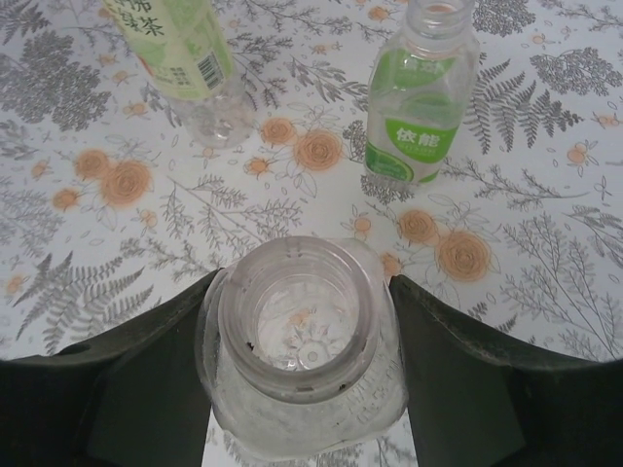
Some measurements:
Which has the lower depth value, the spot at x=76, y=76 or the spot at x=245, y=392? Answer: spot at x=245, y=392
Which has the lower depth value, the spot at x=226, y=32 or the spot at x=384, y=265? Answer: spot at x=384, y=265
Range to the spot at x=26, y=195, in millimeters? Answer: 344
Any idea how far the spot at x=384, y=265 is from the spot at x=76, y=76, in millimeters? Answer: 358
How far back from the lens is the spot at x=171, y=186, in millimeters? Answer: 333
